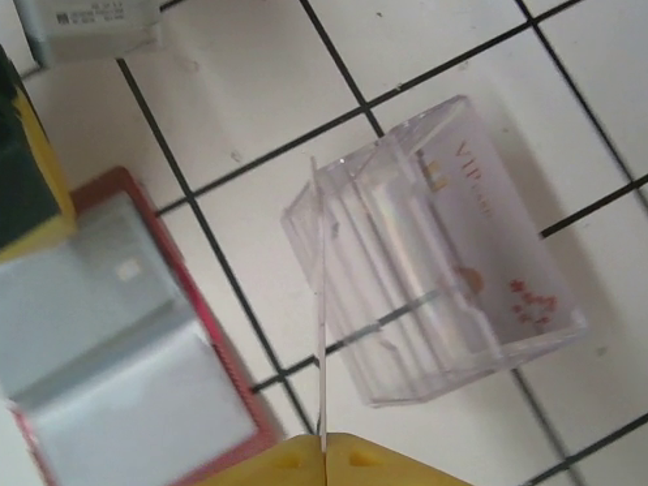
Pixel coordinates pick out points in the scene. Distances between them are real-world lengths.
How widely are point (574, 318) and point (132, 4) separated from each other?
183 mm

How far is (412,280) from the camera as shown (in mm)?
251

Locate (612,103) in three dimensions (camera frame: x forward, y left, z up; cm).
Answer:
(26.9, -14.8, 7.1)

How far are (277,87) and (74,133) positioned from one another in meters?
0.106

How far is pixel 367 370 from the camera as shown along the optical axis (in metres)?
0.243

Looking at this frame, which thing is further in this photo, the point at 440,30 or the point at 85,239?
the point at 440,30

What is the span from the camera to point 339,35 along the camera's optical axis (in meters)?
0.275

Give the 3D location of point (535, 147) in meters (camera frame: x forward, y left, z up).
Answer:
(0.265, -0.107, 0.048)

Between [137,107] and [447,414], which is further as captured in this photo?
[137,107]

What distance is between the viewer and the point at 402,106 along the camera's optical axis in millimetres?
268

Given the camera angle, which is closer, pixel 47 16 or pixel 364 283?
pixel 47 16

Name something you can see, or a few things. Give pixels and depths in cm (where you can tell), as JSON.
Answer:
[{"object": "thin credit card", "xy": [321, 308]}, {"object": "pale card", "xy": [490, 236], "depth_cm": 20.7}, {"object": "clear tray", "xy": [445, 361]}]

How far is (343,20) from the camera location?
27.6 centimetres

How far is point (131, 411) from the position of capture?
0.771ft

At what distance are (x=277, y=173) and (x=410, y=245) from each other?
75 mm

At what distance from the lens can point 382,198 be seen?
0.257 meters

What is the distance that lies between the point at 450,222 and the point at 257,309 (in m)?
0.099

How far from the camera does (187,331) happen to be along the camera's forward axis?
24.5 centimetres
